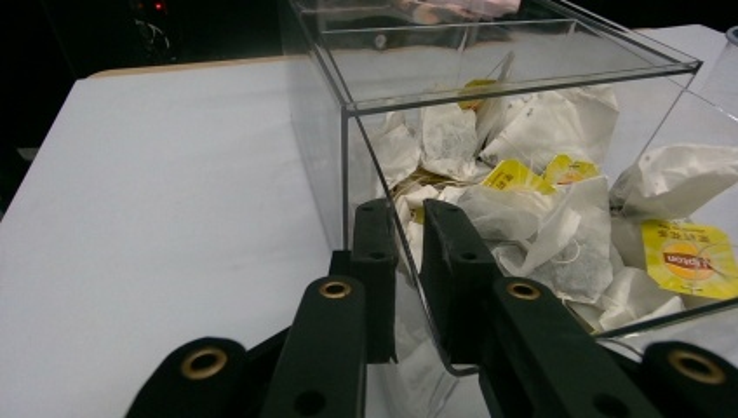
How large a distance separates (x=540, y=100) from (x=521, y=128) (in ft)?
0.06

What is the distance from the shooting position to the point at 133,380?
0.552 feet

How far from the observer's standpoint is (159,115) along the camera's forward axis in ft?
1.06

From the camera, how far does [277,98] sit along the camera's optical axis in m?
0.35

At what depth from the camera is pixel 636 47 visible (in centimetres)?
17.9

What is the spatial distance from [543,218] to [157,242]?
21.0cm

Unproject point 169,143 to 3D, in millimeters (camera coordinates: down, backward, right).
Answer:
(-52, -295, -157)

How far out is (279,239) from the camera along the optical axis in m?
0.23

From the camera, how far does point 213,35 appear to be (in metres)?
1.67

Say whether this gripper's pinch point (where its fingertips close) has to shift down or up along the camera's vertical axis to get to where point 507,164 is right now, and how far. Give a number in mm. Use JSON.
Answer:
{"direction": "up", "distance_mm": 27}

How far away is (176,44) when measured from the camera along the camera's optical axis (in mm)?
1623

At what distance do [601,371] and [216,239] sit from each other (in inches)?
8.50

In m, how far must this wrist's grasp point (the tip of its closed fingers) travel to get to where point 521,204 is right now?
0.05

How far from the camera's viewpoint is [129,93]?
0.35 metres

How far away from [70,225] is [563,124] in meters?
0.29

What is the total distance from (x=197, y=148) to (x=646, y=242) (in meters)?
0.29

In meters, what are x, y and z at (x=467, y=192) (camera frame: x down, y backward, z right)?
(-0.007, -0.152, 0.040)

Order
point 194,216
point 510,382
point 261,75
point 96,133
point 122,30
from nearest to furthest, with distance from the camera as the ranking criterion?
point 510,382
point 194,216
point 96,133
point 261,75
point 122,30

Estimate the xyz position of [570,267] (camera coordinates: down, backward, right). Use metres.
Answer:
(0.019, -0.126, 0.068)

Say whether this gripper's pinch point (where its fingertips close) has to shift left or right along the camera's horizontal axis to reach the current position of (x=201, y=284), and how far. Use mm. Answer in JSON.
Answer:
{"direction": "left", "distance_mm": 101}

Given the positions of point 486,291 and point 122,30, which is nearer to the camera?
point 486,291

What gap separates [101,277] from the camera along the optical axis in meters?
0.21

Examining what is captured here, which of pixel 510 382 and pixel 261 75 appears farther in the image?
pixel 261 75

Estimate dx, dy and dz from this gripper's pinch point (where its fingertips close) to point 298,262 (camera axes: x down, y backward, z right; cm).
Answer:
(2.3, -10.5, -5.0)

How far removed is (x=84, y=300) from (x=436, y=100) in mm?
204

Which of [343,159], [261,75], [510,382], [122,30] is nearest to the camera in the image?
[510,382]

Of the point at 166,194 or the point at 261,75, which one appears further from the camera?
the point at 261,75
